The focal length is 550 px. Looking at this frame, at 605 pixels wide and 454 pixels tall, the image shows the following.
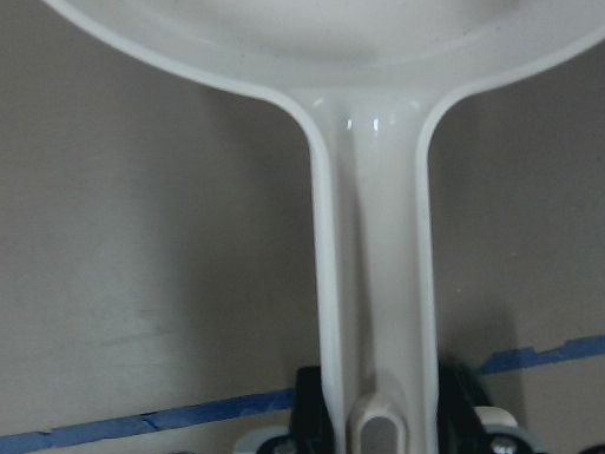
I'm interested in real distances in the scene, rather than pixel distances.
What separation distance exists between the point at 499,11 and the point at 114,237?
19.4 centimetres

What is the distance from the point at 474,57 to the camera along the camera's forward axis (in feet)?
0.599

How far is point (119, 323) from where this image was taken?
27.0cm

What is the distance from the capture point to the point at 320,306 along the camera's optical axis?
0.469 ft

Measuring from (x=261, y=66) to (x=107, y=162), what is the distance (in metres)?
0.117

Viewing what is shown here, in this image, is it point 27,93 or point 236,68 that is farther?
point 27,93

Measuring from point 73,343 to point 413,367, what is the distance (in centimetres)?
19.1

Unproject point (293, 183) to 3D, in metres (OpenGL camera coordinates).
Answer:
(-0.004, 0.021, -0.259)

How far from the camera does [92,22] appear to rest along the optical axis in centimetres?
15.5

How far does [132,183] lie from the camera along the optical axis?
261 millimetres

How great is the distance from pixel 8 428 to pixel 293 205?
177 mm

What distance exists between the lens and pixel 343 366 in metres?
0.141

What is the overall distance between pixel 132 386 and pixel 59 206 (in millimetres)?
93

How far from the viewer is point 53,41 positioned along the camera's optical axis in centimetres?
25.4

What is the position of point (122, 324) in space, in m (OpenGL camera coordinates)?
(-0.087, -0.047, -0.270)

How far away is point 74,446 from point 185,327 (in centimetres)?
8.2

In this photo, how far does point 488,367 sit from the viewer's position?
26.9cm

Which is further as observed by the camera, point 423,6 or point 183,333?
point 183,333

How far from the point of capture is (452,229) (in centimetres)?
26.0

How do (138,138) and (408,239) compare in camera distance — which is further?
(138,138)

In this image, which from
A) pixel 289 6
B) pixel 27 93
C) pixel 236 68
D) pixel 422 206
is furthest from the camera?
pixel 27 93

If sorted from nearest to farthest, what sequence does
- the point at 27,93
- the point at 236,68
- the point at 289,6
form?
the point at 236,68
the point at 289,6
the point at 27,93

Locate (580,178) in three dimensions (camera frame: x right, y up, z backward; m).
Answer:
(0.134, 0.023, -0.256)
